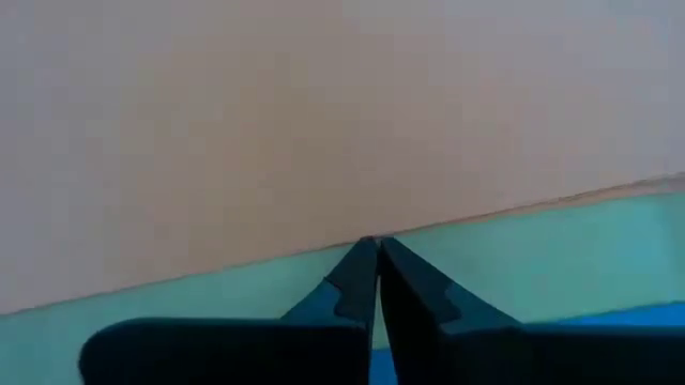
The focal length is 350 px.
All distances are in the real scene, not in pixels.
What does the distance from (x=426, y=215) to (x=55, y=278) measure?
0.120 metres

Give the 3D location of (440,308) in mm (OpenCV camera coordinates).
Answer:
(17, 21, 63)

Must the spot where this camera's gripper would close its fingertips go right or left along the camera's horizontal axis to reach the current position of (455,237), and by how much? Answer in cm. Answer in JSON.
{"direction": "right", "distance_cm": 2.4}

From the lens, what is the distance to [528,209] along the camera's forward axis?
107mm

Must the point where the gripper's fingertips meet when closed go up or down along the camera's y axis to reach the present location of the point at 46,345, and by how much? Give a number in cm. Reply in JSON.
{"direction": "down", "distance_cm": 2.9}

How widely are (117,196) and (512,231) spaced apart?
125mm

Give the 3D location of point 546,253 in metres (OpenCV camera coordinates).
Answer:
(0.062, 0.018, 0.106)

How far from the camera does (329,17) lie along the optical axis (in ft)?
0.358

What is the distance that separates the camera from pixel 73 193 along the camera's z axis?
0.110m

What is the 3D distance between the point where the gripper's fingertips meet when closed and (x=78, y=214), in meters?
0.097

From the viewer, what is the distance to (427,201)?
108mm

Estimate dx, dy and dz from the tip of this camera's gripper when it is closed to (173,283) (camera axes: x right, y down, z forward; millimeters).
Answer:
(-65, 9, 0)

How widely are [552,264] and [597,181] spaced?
2.9cm

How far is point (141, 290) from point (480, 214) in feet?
0.360

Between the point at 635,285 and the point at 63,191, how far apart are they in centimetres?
18.1

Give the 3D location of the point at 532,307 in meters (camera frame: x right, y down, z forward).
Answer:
(0.057, 0.034, 0.106)

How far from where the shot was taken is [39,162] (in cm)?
11.1

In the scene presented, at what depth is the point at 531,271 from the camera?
0.348ft

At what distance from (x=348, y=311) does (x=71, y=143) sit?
0.108 meters

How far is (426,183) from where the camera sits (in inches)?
4.24

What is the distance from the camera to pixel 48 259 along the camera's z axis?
11.0 cm

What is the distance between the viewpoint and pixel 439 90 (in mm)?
107
